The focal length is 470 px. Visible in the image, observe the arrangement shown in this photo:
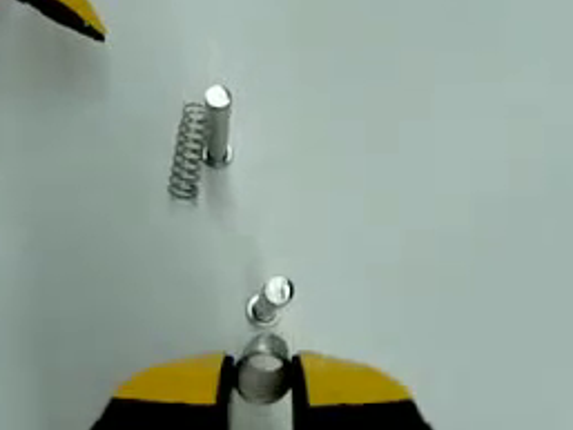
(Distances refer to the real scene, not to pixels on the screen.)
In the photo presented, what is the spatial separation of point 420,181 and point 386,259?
0.175ft

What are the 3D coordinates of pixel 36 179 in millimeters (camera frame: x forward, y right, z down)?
(236, -139, -16)

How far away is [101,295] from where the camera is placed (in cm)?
22.2

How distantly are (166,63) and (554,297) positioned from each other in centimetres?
28.3

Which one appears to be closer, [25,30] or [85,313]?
[85,313]

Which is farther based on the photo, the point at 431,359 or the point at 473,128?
the point at 473,128

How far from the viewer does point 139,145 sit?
0.252 metres

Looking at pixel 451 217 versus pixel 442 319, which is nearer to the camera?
pixel 442 319

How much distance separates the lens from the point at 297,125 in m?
0.271

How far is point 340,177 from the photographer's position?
0.263m

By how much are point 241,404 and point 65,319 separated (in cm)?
9.6

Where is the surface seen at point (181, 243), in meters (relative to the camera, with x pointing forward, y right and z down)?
(0.238, -0.053, 0.016)

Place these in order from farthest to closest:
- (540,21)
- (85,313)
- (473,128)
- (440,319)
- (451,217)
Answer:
(540,21) → (473,128) → (451,217) → (440,319) → (85,313)

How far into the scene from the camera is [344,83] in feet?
0.938

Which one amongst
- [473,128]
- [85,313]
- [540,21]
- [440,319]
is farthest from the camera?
[540,21]

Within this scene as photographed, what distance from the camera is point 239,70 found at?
27.8 centimetres

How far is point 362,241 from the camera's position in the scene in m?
0.252

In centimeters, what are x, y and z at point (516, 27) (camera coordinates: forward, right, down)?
(33.1, 19.2, -14.6)

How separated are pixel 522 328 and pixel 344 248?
0.120 meters

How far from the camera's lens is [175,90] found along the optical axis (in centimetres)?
26.7

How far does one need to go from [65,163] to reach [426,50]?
249 millimetres

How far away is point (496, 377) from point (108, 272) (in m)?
0.216

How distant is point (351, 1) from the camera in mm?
312
